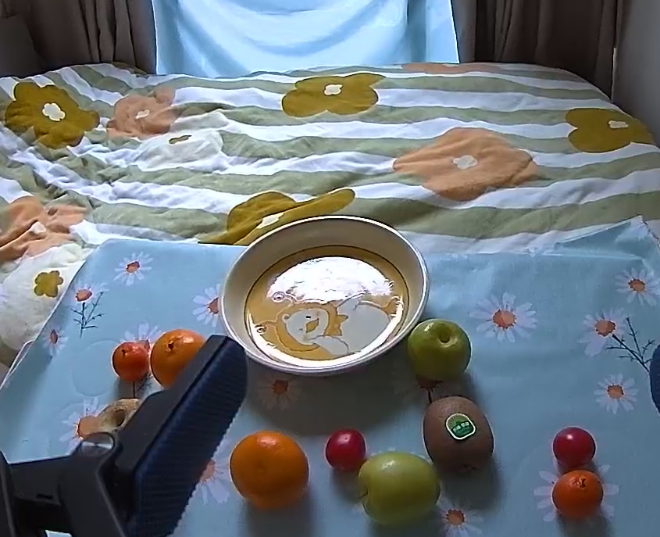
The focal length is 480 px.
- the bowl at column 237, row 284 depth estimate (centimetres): 47.9
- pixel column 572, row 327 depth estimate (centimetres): 40.3
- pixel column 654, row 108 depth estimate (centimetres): 105.2
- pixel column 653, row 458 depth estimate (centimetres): 29.2
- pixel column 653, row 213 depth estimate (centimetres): 69.6
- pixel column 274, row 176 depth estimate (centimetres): 100.4
